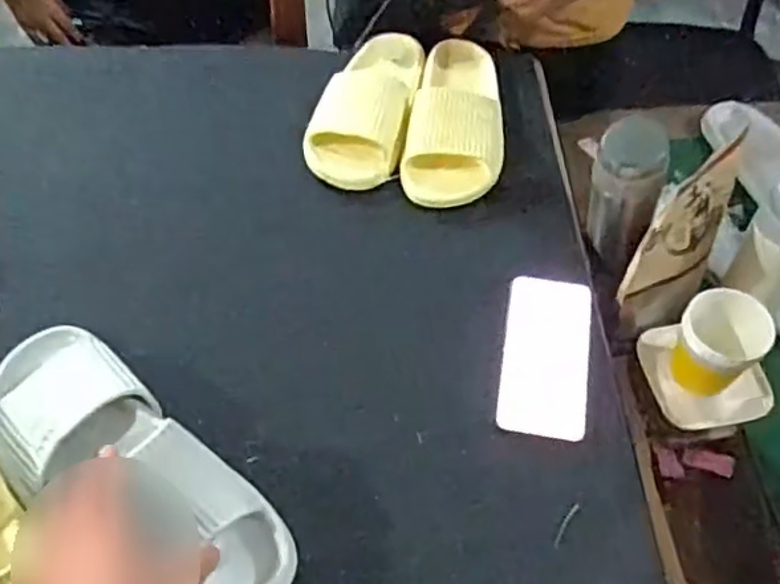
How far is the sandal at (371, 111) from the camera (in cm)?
88.1
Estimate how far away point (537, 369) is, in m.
0.689
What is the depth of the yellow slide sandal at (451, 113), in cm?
87.5
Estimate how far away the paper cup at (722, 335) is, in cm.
70.5
